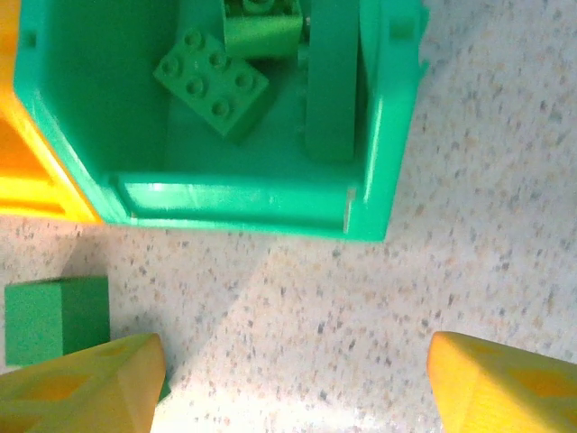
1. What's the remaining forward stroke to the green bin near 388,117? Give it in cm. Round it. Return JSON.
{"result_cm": 3}
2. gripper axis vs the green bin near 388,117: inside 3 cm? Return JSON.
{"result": false}
